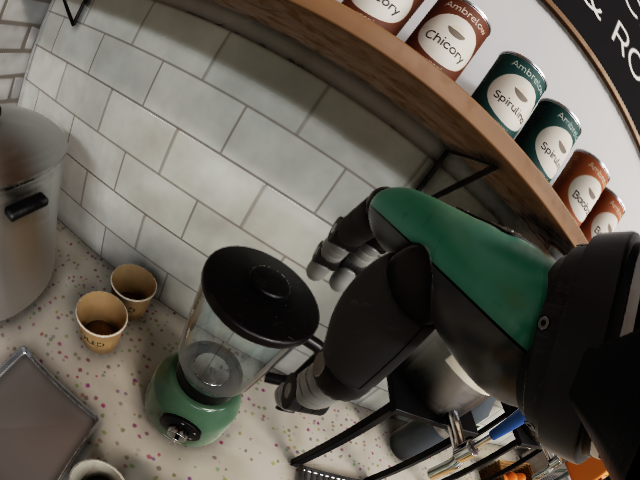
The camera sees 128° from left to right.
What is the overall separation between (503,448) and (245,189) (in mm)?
811

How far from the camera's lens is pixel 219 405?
36.5 cm

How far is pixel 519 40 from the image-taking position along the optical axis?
1.121 ft

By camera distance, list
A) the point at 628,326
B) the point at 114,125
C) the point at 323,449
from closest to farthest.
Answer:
the point at 628,326
the point at 323,449
the point at 114,125

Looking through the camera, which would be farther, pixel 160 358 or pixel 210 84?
pixel 160 358

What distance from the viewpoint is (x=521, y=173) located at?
251mm

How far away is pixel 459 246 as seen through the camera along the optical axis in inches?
3.22

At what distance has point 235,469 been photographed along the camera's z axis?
0.40 meters

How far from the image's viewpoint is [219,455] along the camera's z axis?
406 millimetres

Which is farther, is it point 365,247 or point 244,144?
point 244,144

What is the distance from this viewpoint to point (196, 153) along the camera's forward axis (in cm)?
46.9

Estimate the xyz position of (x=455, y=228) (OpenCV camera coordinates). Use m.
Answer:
(0.046, -0.004, 0.089)

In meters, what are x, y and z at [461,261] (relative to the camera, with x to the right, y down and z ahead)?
(0.042, 0.006, 0.078)

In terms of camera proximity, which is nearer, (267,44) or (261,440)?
(267,44)

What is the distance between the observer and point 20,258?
0.29 m

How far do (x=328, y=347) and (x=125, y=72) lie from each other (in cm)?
61.7

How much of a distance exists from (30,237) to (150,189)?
26.4cm

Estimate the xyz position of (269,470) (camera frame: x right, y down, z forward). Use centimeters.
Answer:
(-10.0, 45.7, 43.1)

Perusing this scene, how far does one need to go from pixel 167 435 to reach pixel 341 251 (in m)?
0.45

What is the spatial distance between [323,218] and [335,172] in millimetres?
85

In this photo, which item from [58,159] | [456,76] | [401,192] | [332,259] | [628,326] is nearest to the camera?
[628,326]

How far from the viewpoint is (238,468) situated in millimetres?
402

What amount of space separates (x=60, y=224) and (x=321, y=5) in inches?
31.64
